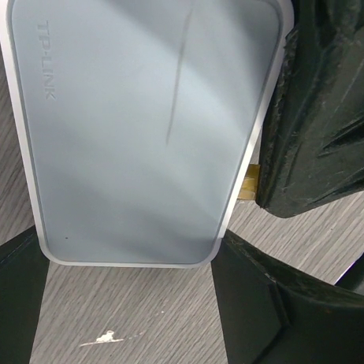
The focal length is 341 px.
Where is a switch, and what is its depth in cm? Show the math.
Position in the image: (139, 133)
Endpoints: (17, 134), (258, 134)
Span in pixels = 258 - 17 = 241 px
Actual span ≈ 7.0 cm
Distance from the camera = focal length · actual span / span in pixels = 341 · 7.0 / 241 = 9.9 cm
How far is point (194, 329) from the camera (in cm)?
19.3
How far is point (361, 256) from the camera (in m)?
0.19
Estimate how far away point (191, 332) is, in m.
0.19
